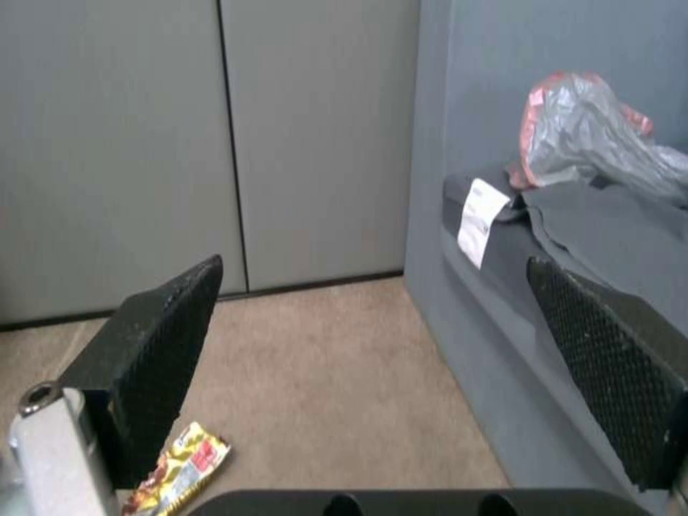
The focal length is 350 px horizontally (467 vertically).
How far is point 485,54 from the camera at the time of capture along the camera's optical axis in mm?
640

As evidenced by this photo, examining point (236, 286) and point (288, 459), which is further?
point (236, 286)

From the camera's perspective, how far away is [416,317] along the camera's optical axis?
89.1 cm

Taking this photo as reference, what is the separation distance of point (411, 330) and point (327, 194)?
331 mm

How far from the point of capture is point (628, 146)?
0.483 m

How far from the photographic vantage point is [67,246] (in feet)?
2.601

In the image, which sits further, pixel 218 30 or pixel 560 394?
pixel 218 30

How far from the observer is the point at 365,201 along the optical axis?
3.049 ft

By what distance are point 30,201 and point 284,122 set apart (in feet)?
1.824

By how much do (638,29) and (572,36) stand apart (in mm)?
145

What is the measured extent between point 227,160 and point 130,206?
0.772 feet

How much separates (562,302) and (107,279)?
0.990 m

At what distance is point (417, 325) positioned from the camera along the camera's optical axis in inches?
34.06

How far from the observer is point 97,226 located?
79.2 centimetres

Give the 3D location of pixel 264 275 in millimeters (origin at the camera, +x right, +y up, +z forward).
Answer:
(-217, -34, 944)

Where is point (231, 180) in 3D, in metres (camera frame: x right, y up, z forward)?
(-0.270, 0.139, 0.825)

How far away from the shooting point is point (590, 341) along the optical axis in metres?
0.090

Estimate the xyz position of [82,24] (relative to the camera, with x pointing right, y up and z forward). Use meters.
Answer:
(-0.488, 0.328, 0.640)

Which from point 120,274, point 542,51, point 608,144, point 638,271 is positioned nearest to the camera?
point 638,271

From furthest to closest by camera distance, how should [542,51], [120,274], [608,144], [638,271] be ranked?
[120,274] → [542,51] → [608,144] → [638,271]

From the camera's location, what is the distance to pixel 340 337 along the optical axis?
83.1cm

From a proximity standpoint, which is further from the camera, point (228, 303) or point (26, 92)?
point (228, 303)

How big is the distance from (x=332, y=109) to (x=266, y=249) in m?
0.321
